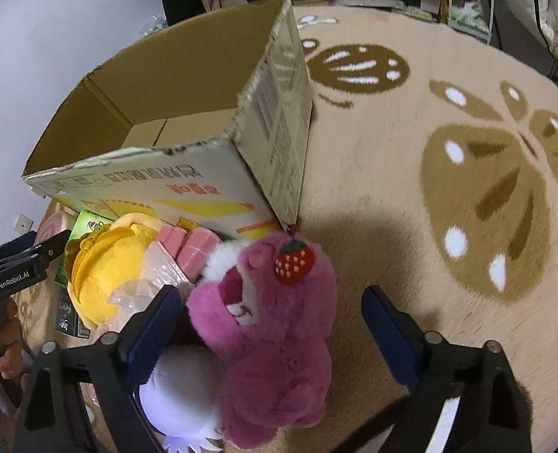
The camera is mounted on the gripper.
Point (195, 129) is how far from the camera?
22.9 centimeters

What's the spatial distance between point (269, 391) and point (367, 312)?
5.6 centimeters

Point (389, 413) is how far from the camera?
10.4 centimeters

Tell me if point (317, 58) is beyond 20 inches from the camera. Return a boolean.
false

